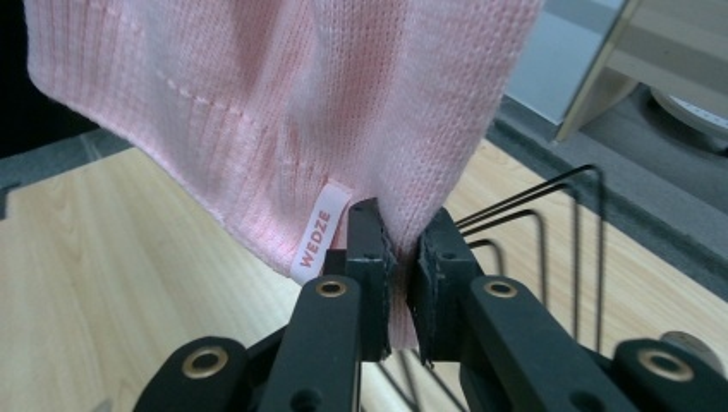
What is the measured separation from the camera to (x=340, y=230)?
13.0 cm

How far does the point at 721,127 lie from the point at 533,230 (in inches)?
59.00

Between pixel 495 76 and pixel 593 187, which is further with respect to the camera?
pixel 593 187

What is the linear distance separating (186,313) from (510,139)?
1357 mm

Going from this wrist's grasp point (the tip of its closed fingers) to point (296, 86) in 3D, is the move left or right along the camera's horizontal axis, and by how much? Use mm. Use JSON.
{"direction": "left", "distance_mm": 29}

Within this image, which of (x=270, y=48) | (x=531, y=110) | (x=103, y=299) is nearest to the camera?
(x=270, y=48)

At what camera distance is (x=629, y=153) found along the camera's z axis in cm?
138.6

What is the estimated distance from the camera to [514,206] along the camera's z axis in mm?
425

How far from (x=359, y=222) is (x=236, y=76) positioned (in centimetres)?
6.6

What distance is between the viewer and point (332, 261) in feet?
0.293

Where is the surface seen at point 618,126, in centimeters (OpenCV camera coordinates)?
(103.1, -32.1, 149.3)

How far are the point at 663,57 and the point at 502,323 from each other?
137.2 centimetres

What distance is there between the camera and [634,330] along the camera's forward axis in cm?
33.3

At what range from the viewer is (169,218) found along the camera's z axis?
0.397m

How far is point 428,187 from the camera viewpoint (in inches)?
3.33

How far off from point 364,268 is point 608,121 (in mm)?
1788

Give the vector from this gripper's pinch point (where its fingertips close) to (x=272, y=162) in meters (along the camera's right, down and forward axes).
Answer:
(-0.041, -0.022, 0.021)

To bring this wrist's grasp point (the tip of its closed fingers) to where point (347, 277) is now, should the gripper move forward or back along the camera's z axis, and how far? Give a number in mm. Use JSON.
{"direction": "back", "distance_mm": 34}

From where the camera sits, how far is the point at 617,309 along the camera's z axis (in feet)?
1.134

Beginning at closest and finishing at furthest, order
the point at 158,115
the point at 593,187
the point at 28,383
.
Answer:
1. the point at 158,115
2. the point at 28,383
3. the point at 593,187

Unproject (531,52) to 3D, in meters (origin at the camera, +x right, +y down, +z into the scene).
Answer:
(0.600, -0.548, 1.324)

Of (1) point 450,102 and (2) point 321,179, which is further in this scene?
(2) point 321,179

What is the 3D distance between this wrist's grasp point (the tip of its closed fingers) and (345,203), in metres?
0.022

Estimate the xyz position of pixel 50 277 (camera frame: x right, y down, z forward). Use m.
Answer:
(-0.294, 0.067, 0.348)

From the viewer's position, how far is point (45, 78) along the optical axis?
0.135 meters

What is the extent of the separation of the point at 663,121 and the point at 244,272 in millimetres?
1826
